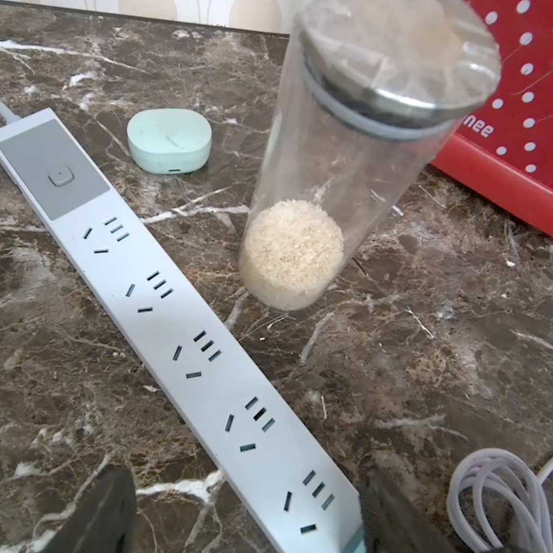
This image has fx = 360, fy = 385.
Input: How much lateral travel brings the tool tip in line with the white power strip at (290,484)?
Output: 21 mm to the right
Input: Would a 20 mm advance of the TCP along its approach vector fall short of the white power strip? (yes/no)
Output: yes
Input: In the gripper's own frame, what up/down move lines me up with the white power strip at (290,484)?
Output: 66 mm down
